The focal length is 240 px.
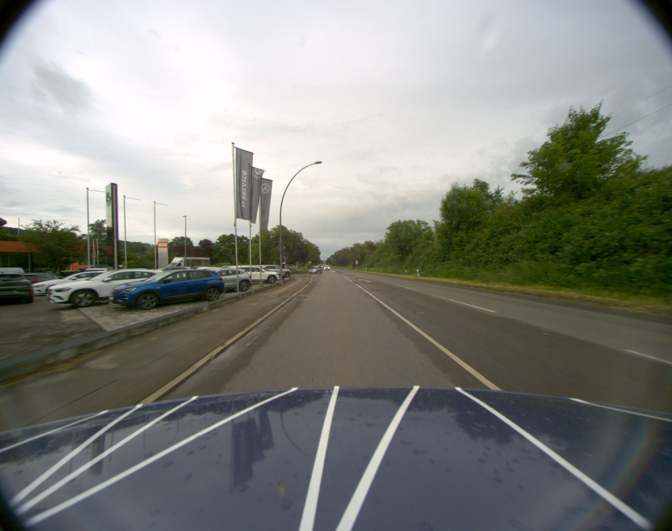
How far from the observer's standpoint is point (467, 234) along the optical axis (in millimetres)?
21872

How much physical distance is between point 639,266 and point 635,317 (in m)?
2.57

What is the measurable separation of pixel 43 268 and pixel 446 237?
165 ft

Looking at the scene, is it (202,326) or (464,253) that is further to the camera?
(464,253)

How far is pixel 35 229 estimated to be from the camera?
25.6m

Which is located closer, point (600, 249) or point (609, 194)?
point (600, 249)

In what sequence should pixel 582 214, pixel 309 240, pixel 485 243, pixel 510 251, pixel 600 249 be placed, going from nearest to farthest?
pixel 600 249
pixel 582 214
pixel 510 251
pixel 485 243
pixel 309 240

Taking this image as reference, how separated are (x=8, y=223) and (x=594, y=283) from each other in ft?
170

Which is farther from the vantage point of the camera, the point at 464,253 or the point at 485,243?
the point at 464,253

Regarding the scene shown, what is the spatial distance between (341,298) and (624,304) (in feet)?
32.2

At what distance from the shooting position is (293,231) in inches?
1898

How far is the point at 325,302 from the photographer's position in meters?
10.8

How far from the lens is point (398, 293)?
12344mm

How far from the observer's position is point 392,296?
11.4m

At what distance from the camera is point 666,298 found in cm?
737

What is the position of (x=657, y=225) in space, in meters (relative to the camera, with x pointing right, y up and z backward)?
(11.70, 1.55, -8.62)

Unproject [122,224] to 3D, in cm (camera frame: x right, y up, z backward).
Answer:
(-3395, 695, -3729)

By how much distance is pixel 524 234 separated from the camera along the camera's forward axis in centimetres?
1479

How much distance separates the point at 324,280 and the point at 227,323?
18.8 m

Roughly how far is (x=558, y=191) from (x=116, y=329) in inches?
891

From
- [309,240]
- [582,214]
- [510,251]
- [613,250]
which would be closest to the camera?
[613,250]

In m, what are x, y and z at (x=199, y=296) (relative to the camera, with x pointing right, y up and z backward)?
(-6.57, -1.36, -11.28)

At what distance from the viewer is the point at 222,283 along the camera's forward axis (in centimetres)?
1226
